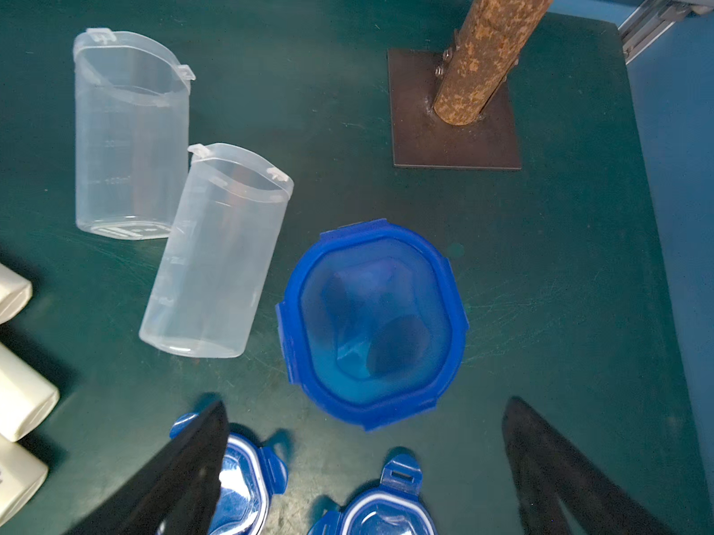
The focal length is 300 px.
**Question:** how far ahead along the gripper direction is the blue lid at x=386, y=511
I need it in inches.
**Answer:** about 3 inches

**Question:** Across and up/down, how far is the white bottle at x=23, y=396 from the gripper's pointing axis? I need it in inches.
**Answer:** left by 10 inches and down by 4 inches

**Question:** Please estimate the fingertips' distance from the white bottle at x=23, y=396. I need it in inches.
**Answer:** about 11 inches

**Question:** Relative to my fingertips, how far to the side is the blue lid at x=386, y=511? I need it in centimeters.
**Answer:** right by 2 centimeters

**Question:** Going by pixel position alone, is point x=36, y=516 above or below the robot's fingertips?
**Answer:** below

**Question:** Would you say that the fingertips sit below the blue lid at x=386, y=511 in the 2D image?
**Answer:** no

